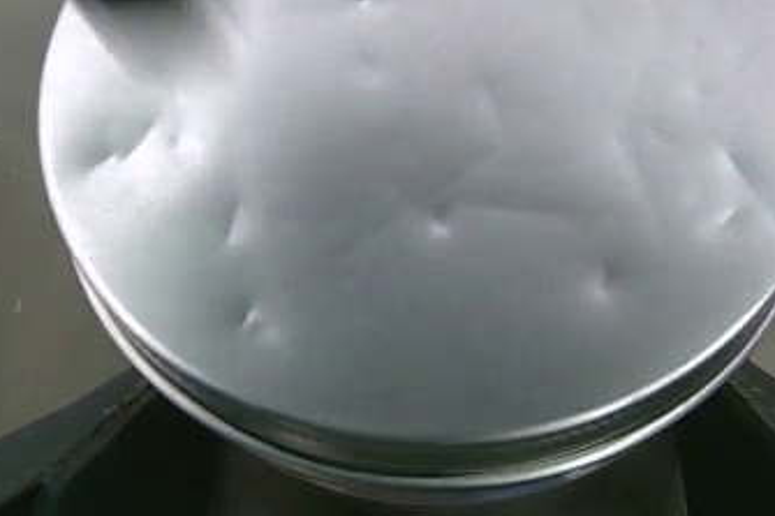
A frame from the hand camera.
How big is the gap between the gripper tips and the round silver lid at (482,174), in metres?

About 0.069 m

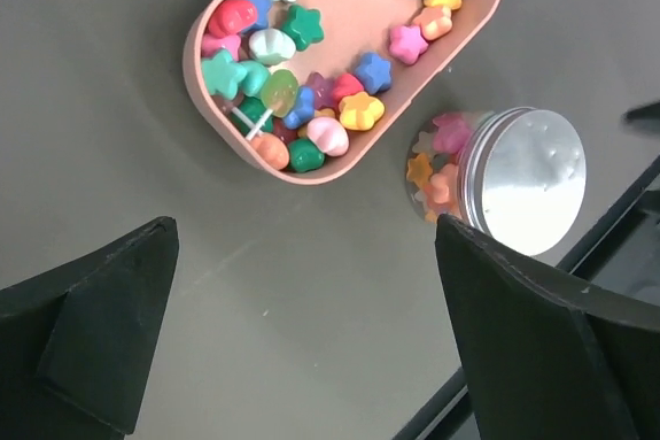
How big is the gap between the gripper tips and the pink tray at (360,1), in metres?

About 0.163 m

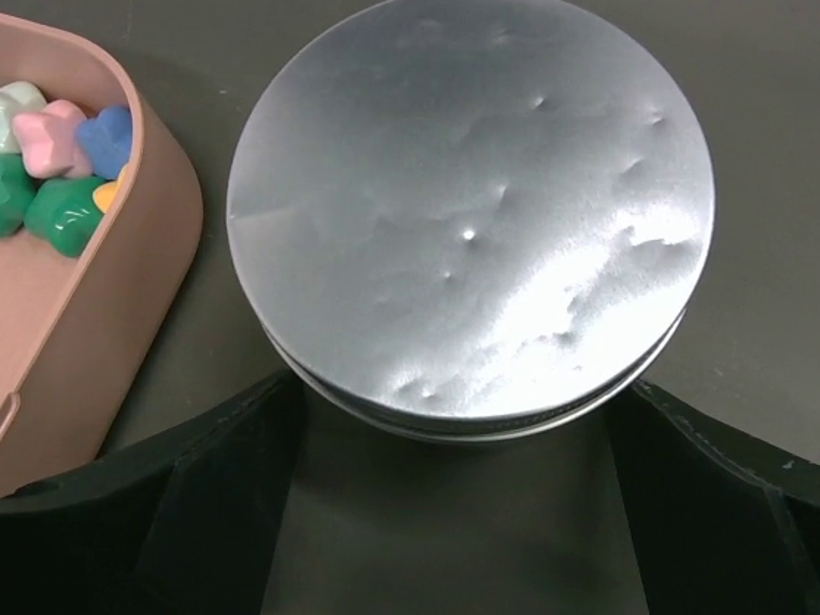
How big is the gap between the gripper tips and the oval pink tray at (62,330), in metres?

About 0.088 m

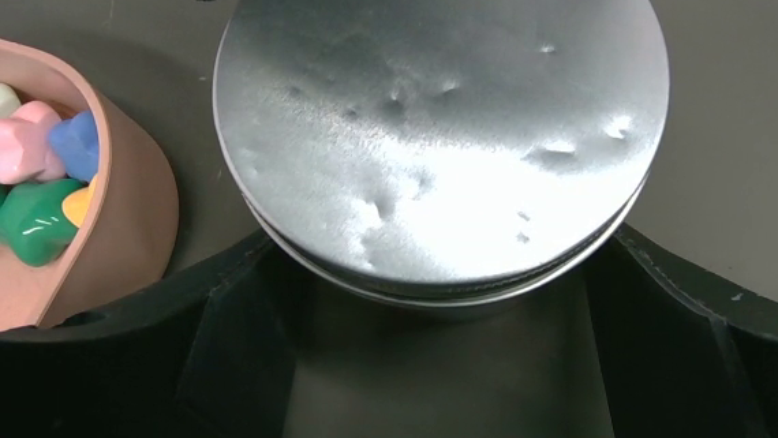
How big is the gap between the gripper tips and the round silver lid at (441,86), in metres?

About 0.066 m

